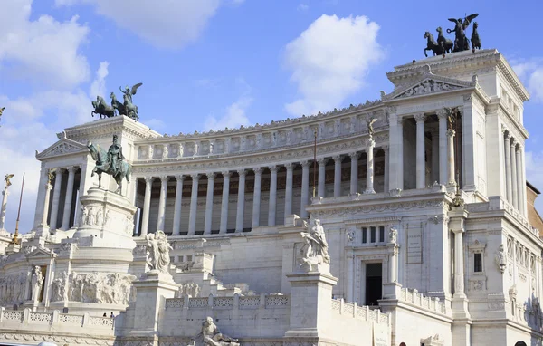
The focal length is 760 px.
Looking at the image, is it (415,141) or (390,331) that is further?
(415,141)

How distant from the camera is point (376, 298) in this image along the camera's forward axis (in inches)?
2181

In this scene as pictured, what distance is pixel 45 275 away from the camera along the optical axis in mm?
60594

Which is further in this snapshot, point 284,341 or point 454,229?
point 454,229

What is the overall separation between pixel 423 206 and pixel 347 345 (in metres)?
20.7

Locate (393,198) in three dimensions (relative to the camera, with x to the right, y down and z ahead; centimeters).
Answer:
(918, 194, 5722)

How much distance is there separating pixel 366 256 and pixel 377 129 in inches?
1005

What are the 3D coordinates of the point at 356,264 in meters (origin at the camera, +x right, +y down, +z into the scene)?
(6.28, 6.75, 56.31)

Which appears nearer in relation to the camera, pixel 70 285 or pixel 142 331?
pixel 142 331

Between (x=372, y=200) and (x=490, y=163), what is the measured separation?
2032 centimetres

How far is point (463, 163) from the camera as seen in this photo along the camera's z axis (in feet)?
227

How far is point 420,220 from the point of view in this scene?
56.1m

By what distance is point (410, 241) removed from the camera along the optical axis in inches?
2202

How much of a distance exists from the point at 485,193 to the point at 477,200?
17.3 ft

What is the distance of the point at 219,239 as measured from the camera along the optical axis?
74.7 meters

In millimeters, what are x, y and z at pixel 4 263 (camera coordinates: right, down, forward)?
(-23412, 7883, 66438)

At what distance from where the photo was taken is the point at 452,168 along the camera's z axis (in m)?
64.9

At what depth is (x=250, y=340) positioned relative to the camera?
1463 inches

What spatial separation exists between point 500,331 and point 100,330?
28.1 meters

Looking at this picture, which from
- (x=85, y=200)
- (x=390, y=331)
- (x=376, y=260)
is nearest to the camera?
(x=390, y=331)

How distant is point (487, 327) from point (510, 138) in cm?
3031

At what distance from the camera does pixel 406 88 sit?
235 feet

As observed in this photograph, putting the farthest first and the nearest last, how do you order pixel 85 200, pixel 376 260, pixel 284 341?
1. pixel 85 200
2. pixel 376 260
3. pixel 284 341
